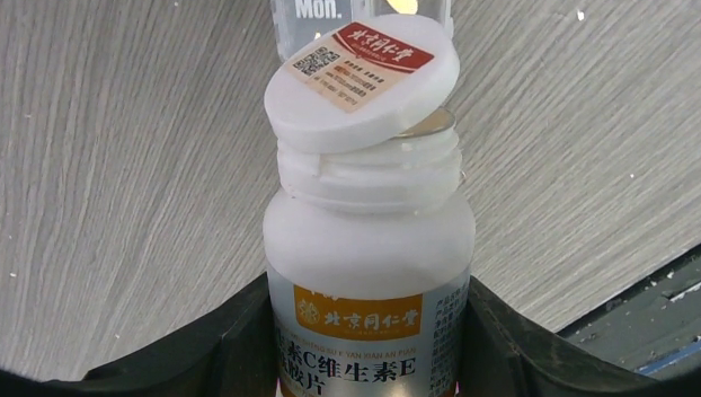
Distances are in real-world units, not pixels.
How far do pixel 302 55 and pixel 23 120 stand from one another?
0.186 meters

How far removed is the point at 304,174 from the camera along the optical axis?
94 mm

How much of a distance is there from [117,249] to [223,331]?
0.212 m

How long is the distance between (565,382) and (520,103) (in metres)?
0.151

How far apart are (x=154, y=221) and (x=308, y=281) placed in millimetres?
186

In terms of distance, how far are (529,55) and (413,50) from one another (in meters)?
0.106

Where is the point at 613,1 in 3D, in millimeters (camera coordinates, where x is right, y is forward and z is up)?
(91, 164, 67)

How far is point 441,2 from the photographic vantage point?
6.76 inches

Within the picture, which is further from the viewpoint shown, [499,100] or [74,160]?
[74,160]

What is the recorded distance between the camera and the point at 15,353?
14.43 inches

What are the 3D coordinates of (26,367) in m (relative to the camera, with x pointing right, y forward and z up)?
(-0.247, 0.376, -0.129)

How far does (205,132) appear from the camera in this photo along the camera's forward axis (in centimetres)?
22.0

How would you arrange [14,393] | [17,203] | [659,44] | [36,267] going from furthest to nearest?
[36,267]
[17,203]
[659,44]
[14,393]

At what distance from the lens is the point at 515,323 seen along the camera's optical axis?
0.317ft

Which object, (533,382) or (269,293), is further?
(269,293)

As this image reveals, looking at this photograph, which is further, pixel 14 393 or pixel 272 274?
pixel 272 274

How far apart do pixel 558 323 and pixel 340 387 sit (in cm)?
20.9

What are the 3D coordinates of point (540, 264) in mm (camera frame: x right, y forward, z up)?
(98, 245, -34)

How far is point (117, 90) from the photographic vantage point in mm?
213

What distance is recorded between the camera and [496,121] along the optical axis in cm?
19.8

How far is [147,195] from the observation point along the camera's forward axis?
0.816ft

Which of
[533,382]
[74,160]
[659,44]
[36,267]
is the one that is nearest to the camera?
[533,382]

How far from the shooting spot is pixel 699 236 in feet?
0.726
